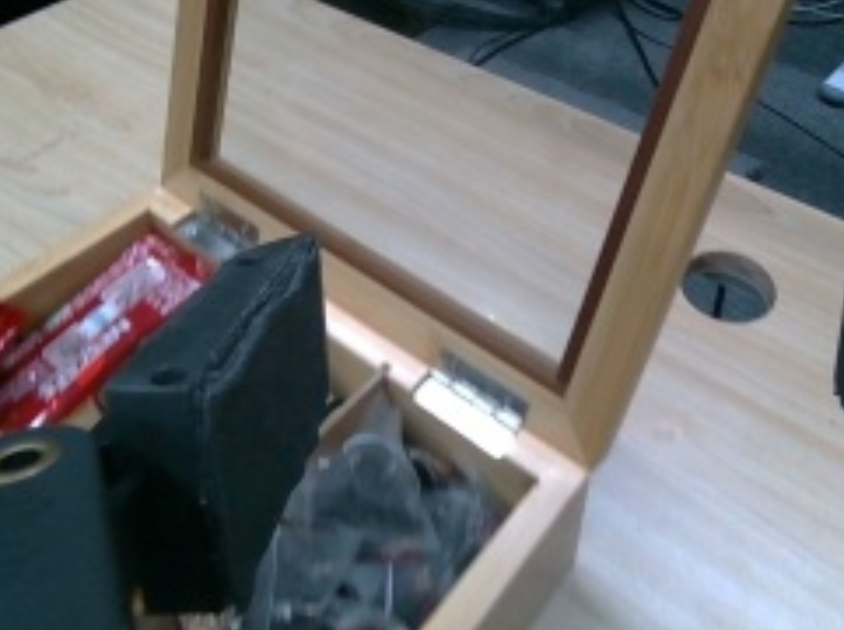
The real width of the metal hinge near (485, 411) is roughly 20 millimeters.
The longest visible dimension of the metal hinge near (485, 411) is 36 millimeters.
